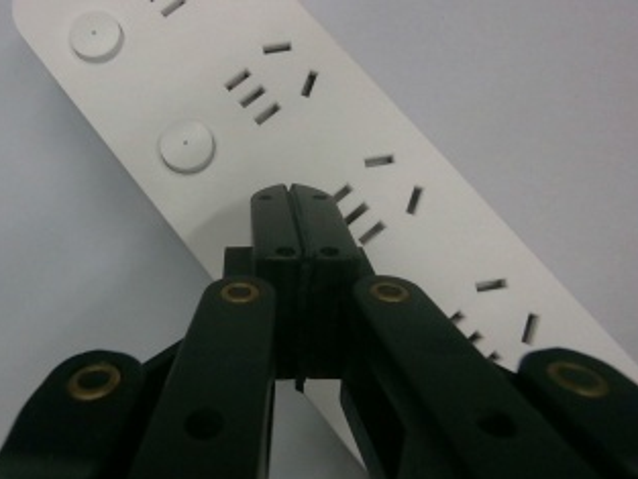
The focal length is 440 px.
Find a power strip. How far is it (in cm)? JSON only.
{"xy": [231, 107], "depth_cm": 11.9}
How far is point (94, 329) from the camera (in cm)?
14.1
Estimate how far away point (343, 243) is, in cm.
8.2
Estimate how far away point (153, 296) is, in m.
0.142
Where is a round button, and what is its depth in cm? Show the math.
Location: (96, 29)
Edge pixels: (70, 37), (123, 37)
Apparent size = 123 - 70 = 53 px
Physical size ≈ 1.5 cm
Depth = focal length × physical size / apparent size = 440 × 1.5 / 53 = 12.5 cm
